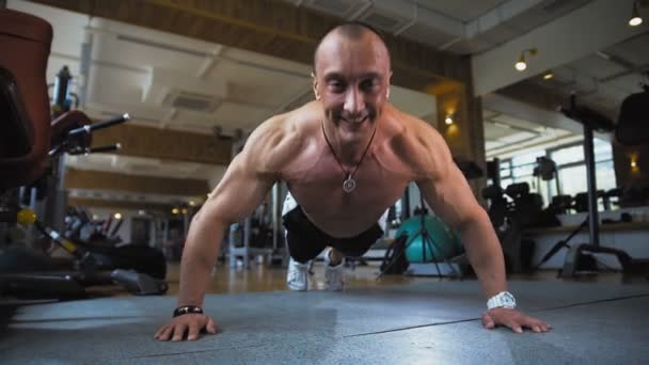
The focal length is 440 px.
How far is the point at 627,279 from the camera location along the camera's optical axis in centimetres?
312

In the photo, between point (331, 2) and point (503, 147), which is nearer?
point (331, 2)

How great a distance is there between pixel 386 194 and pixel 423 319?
1.38ft

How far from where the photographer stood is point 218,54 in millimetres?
5773

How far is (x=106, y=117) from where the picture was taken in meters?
8.23

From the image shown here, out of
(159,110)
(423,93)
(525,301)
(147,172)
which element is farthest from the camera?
(147,172)

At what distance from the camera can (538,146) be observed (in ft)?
25.2

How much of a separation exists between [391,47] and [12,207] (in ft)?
13.6

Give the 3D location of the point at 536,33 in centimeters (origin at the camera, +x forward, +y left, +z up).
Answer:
(518, -250, 176)

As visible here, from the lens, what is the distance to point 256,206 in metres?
1.30

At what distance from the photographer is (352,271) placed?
5.46 m

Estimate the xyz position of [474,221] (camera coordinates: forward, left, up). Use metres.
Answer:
(1.30, -0.45, -0.12)

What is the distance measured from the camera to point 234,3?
4312 mm

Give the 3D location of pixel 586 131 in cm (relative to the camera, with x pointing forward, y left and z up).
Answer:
(386, -230, 45)

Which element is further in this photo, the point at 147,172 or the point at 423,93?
the point at 147,172

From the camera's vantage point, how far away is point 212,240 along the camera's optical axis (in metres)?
1.21

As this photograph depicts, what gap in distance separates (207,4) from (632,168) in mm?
5666

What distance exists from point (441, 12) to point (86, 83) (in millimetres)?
5160

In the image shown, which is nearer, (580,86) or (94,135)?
(580,86)

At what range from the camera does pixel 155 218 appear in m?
12.8

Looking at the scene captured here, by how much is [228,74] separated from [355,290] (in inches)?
182

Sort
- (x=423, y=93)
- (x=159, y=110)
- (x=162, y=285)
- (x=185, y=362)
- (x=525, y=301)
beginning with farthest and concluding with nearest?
(x=159, y=110), (x=423, y=93), (x=162, y=285), (x=525, y=301), (x=185, y=362)

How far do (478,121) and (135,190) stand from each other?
10.7 meters
